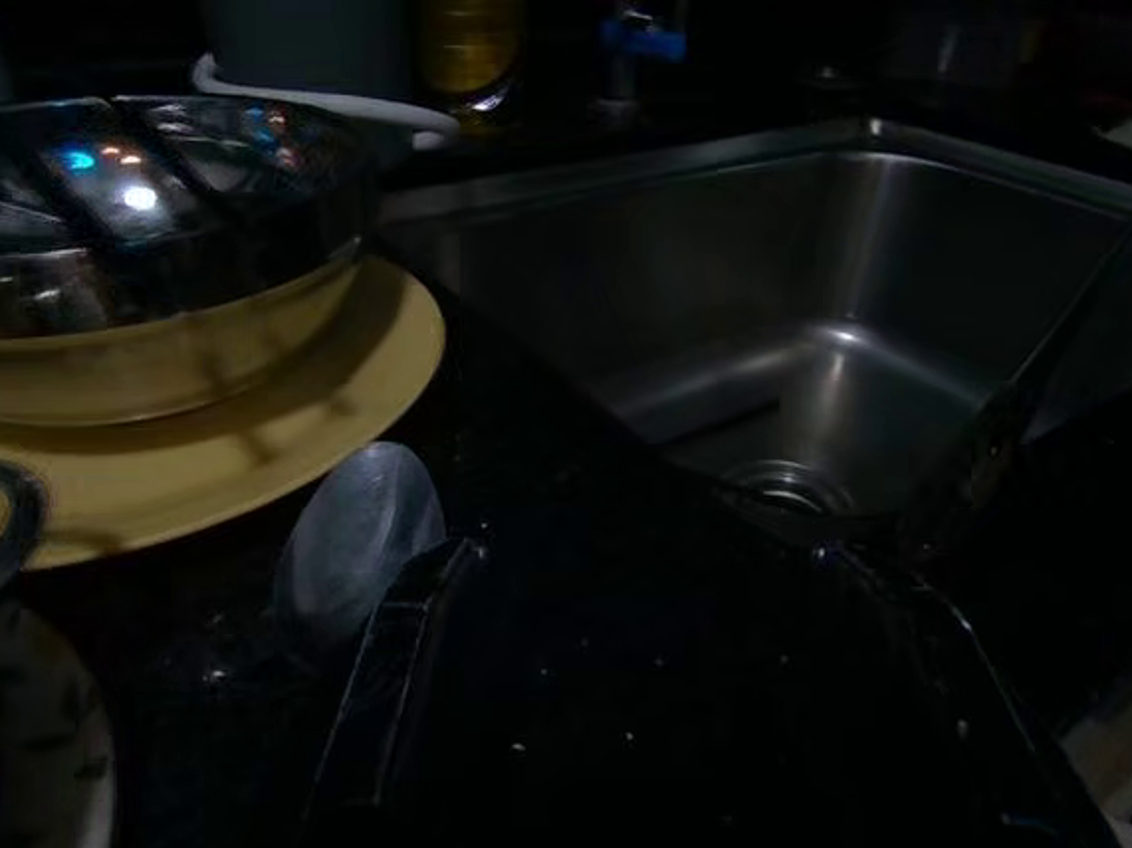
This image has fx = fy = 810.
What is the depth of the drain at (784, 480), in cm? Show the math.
Actual span ≈ 8.9 cm
Endpoints: (742, 464), (849, 506)
Span in the image = √((849 − 742)² + (506 − 464)²) = 115 px
Depth = focal length × actual span ÷ span in the image = 810 × 8.9 ÷ 115 = 62.7 cm
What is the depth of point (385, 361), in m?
0.290
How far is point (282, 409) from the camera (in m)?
0.275
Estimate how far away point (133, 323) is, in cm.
21.6
